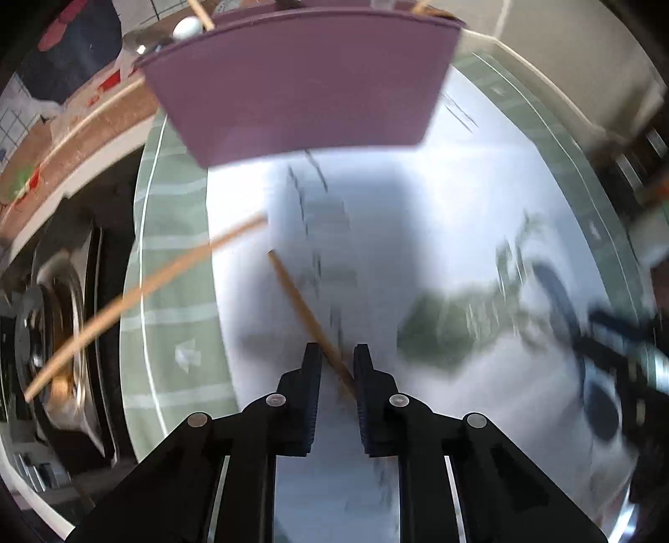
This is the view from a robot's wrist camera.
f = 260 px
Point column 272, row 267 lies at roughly 14.3 centimetres from the camera.
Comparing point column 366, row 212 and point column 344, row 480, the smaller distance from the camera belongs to point column 344, row 480.
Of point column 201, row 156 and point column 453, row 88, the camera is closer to point column 201, row 156.
